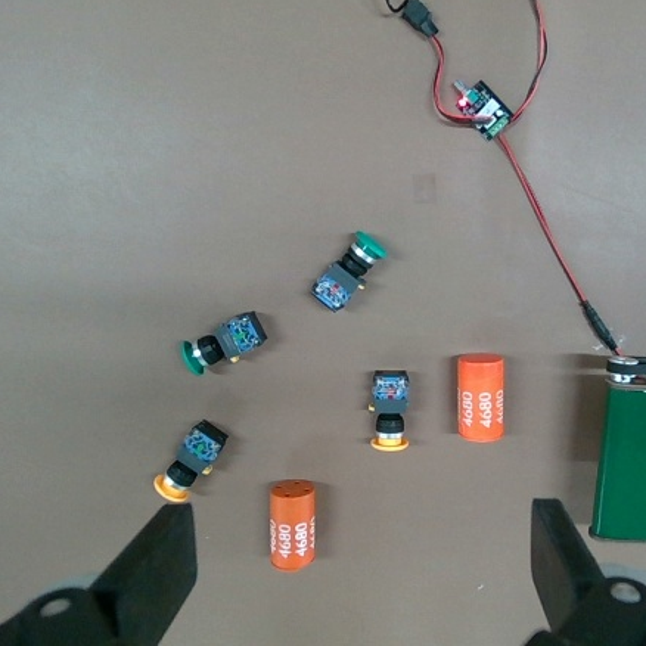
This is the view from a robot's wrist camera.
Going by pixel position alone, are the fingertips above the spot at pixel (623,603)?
yes
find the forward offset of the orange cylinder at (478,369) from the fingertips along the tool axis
393 mm
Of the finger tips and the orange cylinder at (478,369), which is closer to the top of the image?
the orange cylinder at (478,369)
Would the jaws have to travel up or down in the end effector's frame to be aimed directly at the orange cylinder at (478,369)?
down
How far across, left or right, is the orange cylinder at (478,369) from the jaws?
right 83 mm
